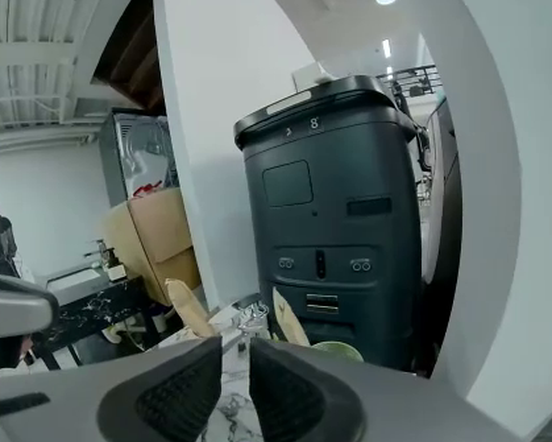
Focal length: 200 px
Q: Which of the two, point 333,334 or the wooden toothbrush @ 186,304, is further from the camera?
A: point 333,334
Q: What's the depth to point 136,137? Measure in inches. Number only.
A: 49.1
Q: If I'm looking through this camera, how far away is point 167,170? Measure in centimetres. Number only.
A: 145.9
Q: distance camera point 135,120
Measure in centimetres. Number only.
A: 123.7
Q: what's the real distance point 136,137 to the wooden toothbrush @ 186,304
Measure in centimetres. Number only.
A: 154.4
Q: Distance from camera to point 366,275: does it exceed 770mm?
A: No
